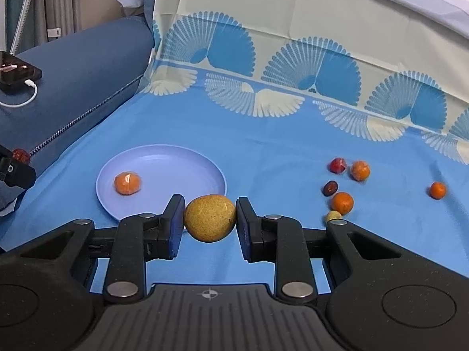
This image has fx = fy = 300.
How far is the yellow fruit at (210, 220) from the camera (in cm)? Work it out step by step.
Actual size ≈ 2.1 cm
Edges: (210, 194), (210, 242)
Size in pixels = 242 - 194 = 48 px
Distance = focal length · actual size / size in pixels = 300 · 2.1 / 48 = 13.1 cm
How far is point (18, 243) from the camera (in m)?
0.32
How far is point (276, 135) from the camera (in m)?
0.63
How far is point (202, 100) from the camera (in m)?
0.74
